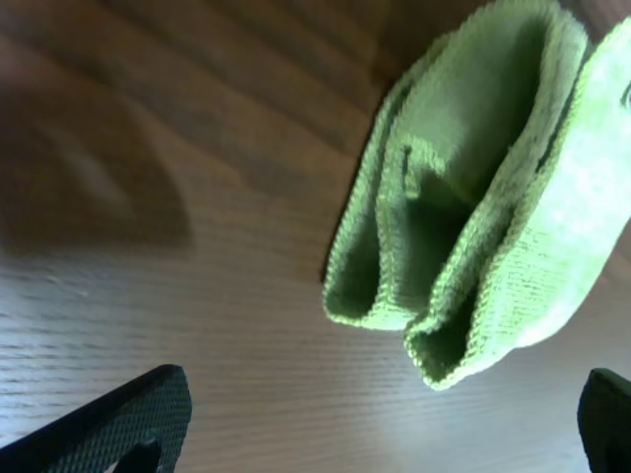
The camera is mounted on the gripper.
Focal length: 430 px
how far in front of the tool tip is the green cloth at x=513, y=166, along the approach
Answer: Still 0.04 meters.
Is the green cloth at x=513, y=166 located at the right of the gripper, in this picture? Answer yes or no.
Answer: yes
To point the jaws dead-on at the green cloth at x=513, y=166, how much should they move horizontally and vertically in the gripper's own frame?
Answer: It's 0.04 meters to the right and 0.04 meters up in the gripper's frame.
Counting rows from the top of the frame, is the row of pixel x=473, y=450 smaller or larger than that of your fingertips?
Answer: The row number is larger for pixel x=473, y=450.
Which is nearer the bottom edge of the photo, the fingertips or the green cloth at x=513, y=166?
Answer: The fingertips are closer to the bottom edge than the green cloth at x=513, y=166.
